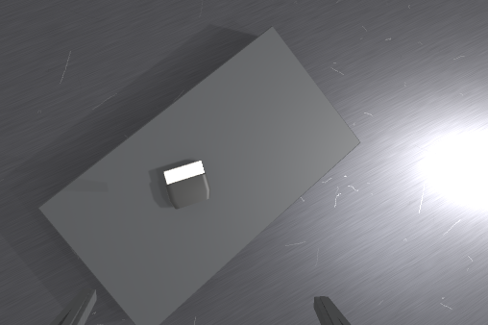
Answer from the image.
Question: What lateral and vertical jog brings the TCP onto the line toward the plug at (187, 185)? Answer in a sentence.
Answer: Aligning the claw with the plug at (187, 185) in the end effector's frame takes 14 mm to the left and 16 mm up.

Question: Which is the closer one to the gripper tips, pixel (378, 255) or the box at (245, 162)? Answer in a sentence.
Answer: If you compare pixel (378, 255) and the box at (245, 162), the one nearest the gripper jaws is the box at (245, 162).

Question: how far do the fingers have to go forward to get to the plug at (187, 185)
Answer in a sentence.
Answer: For the fingertips to be even with the plug at (187, 185), the arm must advance 101 mm.

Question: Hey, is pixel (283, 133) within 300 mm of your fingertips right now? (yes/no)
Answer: yes

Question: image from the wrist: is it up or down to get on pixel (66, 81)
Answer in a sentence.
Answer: The gripper, to aim squarely at pixel (66, 81), must move in the image up.

